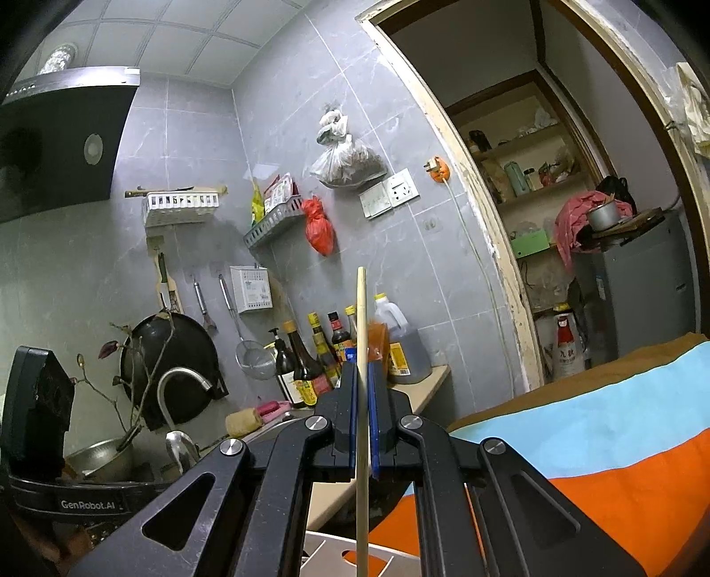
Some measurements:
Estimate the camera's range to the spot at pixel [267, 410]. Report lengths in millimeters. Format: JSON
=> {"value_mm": 776}
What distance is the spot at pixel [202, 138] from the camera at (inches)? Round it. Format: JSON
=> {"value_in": 34}
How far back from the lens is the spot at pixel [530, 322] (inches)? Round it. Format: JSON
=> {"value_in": 24}
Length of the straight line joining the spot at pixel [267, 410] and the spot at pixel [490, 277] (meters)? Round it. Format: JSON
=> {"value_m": 0.75}
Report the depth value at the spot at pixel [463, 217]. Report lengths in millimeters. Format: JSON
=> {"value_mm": 626}
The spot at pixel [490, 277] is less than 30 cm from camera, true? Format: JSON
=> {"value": false}
